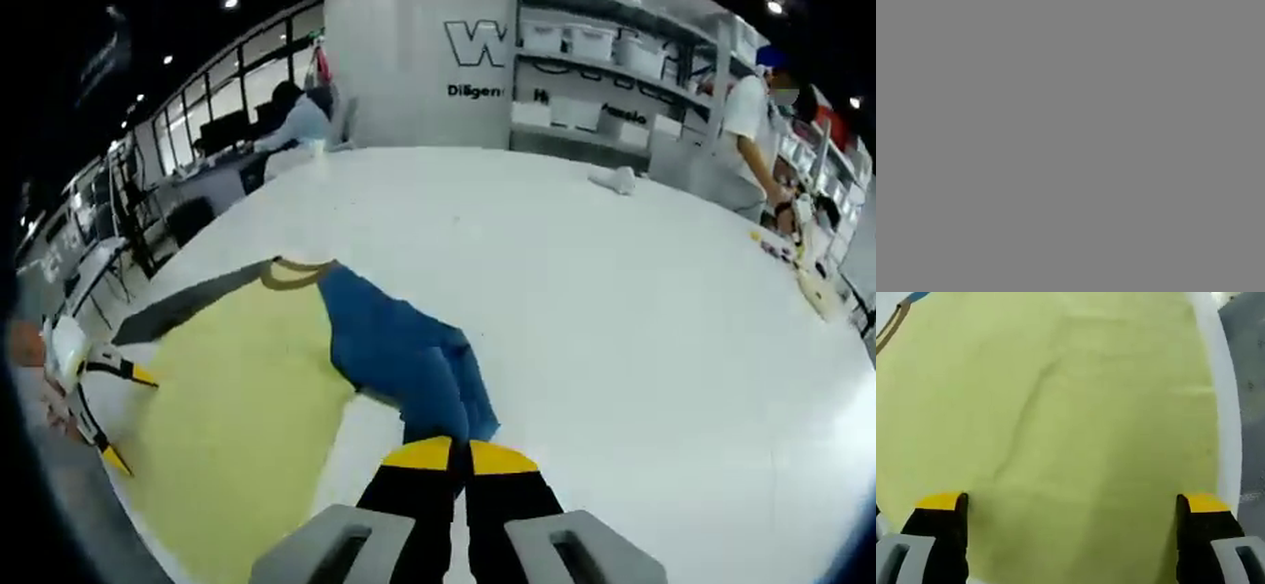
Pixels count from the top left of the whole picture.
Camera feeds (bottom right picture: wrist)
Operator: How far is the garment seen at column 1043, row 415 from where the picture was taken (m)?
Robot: ~0.138 meters
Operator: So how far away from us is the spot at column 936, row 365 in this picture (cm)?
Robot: ~15.3 centimeters
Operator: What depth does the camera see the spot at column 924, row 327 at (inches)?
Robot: ~6.7 inches
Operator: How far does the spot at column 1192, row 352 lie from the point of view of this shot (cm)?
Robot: ~15.5 centimeters
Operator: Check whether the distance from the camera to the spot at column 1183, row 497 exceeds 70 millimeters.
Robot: Yes
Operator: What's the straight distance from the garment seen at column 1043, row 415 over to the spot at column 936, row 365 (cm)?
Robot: ~11.7 centimeters
